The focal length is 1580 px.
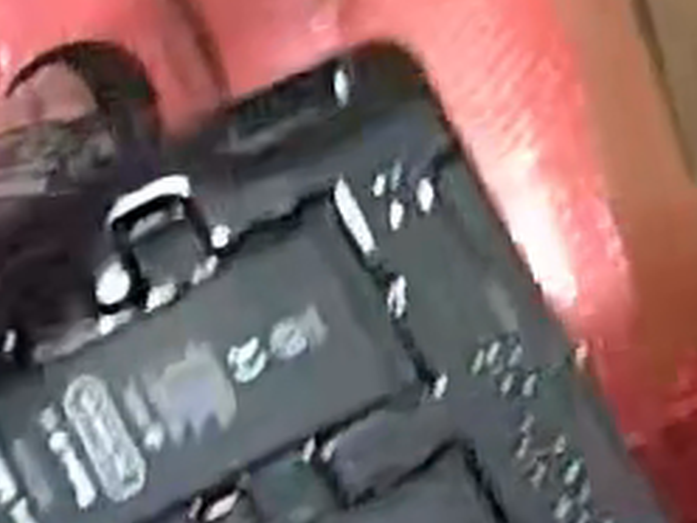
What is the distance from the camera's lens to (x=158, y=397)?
13.51 inches

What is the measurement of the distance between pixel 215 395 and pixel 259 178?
49 mm

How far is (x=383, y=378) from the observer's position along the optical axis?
0.34m

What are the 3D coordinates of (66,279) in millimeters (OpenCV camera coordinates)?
(-62, 4, 350)

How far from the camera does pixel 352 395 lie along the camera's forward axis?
1.125 feet

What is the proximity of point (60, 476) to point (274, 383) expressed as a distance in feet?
0.17

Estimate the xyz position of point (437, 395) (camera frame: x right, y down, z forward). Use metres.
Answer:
(0.019, 0.029, 0.342)

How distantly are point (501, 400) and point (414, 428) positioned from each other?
2.0cm

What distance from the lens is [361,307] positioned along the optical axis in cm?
34.5

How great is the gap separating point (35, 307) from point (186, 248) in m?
0.04

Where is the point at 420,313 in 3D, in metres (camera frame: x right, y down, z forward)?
(0.016, 0.011, 0.344)

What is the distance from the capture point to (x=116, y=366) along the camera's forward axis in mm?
344

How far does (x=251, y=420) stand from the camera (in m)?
0.34

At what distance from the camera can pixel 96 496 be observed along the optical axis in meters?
0.34

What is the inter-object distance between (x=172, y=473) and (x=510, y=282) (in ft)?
0.28

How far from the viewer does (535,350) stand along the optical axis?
13.43 inches

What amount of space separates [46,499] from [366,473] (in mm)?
69

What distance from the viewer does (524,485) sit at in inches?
13.23
